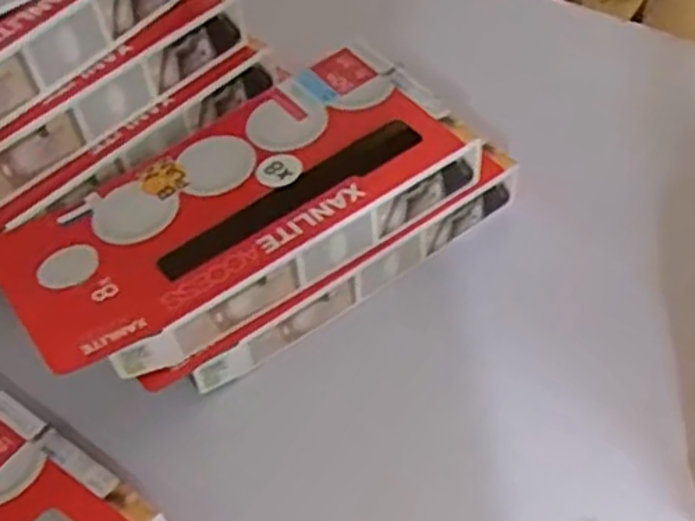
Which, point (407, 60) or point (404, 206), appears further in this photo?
point (407, 60)

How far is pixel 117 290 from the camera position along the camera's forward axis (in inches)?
25.51

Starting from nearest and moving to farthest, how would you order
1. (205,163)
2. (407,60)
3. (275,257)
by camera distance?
(275,257) < (205,163) < (407,60)

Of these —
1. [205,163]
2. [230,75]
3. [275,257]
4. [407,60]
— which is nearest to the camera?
[275,257]

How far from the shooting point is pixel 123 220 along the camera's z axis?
70.0cm

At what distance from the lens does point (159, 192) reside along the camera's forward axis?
71.3cm

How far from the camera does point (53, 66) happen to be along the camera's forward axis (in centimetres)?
70.7

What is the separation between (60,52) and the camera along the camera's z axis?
0.709m

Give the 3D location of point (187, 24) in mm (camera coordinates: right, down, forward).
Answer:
(-153, -225, 785)

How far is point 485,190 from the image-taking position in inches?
30.29

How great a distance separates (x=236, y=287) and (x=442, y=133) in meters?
0.232

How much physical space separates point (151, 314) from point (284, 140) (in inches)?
8.19

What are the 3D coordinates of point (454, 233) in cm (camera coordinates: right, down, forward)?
(10.3, -2.6, 77.8)

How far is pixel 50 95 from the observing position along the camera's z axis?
0.708 m

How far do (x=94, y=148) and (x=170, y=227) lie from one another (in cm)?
12.8

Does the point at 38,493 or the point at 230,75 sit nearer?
the point at 38,493

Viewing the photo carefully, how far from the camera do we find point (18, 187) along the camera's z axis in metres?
0.711

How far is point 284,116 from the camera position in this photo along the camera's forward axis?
0.752 meters

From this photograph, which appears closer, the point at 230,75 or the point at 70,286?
the point at 70,286

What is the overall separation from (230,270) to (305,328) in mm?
107

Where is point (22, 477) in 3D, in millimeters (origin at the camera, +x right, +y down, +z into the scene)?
(-235, 157, 602)

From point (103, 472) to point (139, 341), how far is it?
9.6cm

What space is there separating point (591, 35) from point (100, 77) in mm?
610
